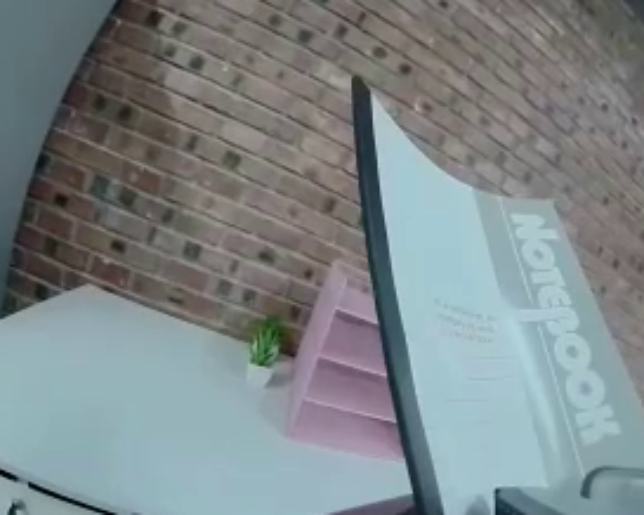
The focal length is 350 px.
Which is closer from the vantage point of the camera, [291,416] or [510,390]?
[510,390]

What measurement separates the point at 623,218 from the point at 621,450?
4.466 feet

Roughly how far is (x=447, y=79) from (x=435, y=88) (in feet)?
0.156

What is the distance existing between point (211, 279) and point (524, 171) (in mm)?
922

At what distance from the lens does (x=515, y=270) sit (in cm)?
13.4

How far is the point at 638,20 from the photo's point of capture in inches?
36.31

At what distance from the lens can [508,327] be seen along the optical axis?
124 mm

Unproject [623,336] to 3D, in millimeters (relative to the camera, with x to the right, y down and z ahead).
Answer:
(1206, 298, 1067)

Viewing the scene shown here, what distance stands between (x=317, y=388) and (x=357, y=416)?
0.311ft

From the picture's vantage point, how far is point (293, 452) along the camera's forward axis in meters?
0.538

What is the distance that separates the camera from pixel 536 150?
0.953m

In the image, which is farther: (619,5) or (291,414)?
(619,5)

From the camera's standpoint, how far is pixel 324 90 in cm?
89.6

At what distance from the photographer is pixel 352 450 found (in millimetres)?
575

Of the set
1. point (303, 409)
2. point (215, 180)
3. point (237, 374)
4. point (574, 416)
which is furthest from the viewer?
point (215, 180)

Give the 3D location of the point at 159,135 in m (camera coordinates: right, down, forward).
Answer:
(-0.391, -0.284, 0.878)

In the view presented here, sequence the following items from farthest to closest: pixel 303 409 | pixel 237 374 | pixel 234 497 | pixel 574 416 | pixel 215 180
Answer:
pixel 215 180 > pixel 237 374 > pixel 303 409 > pixel 234 497 > pixel 574 416

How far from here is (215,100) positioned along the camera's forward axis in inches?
34.63

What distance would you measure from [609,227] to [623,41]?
739 mm

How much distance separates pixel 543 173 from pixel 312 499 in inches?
42.00

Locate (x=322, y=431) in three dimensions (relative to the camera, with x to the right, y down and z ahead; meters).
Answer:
(-0.014, 0.286, 0.570)

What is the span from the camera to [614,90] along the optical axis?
0.949m

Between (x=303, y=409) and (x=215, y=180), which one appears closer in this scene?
(x=303, y=409)
